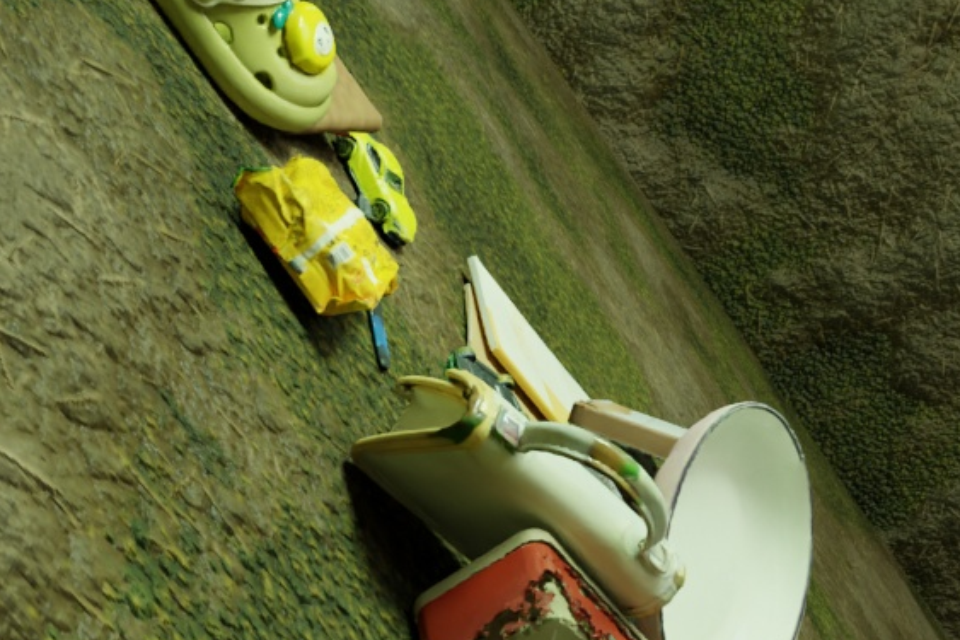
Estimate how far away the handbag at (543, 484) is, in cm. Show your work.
Edges: (359, 440), (672, 598)
Physical span ≈ 18.1 cm
Span in the image = √((672 - 359)² + (598 - 440)²) = 351 px
Focal length ≈ 1560 px
Depth = focal length · physical span / span in the image = 1560 · 18.1 / 351 = 80.4 cm
